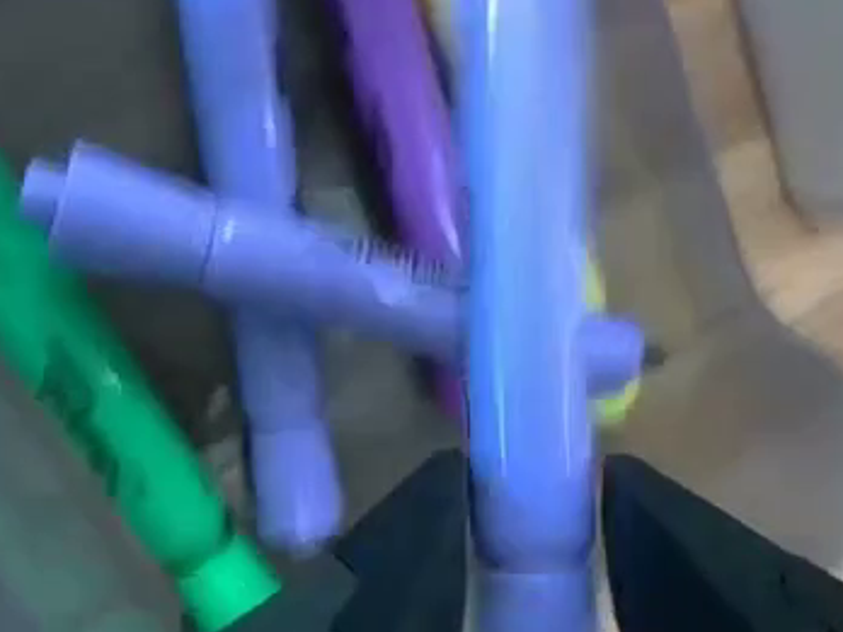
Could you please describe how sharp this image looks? Rather blurry and soft
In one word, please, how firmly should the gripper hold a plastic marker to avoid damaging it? Gently
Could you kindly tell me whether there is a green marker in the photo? Yes, there is a green marker in the photo.
Vertically, in the gripper's view, how far is the light purple marker at [519, 279] from the jaws' center line? In centimeters, please. No need to be exact. Use signs: + is up. 3
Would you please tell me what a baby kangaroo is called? A baby kangaroo is called a joey.
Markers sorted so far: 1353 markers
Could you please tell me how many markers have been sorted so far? So far, 1353 markers have been sorted.
